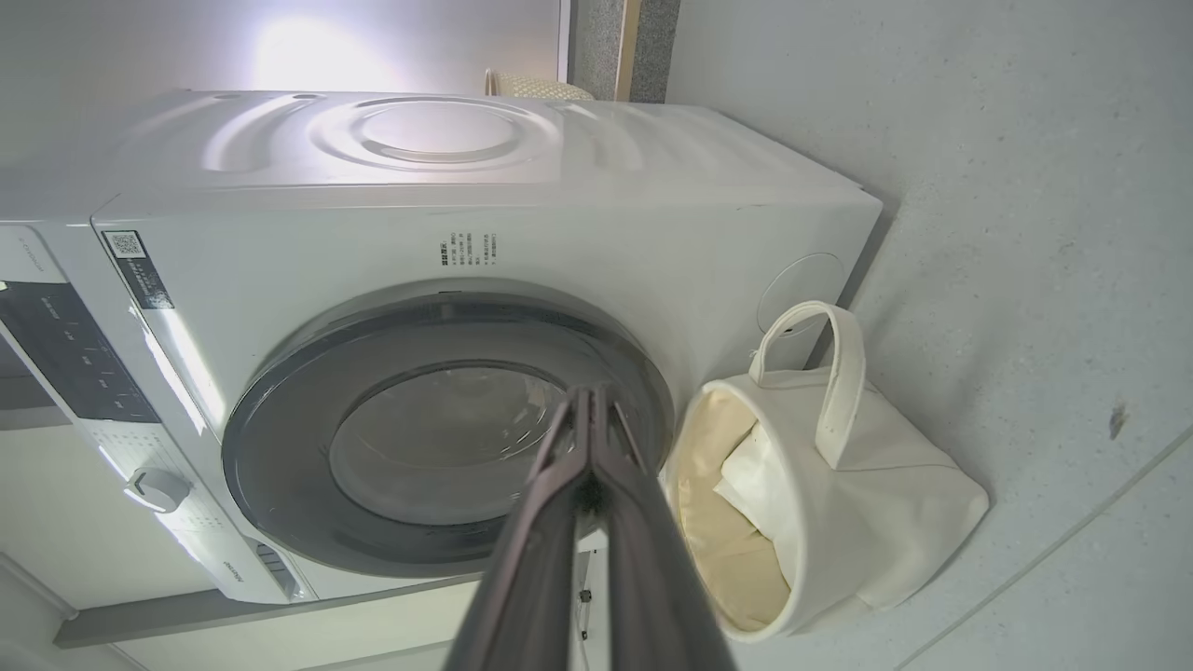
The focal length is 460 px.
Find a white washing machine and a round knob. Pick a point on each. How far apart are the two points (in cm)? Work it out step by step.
White washing machine: at (324, 276), depth: about 37.9 cm
Round knob: at (155, 487), depth: about 48.8 cm
Offset in the image plane: about 34.4 cm
Depth offset = 48.8 - 37.9 = 10.9 cm
Total distance = sqrt(offset in the image plane^2 + depth offset^2) = sqrt(34.4^2 + 10.9^2) = 36.1 cm
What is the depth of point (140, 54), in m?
0.90
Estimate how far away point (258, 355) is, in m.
0.41
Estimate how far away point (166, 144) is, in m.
0.40
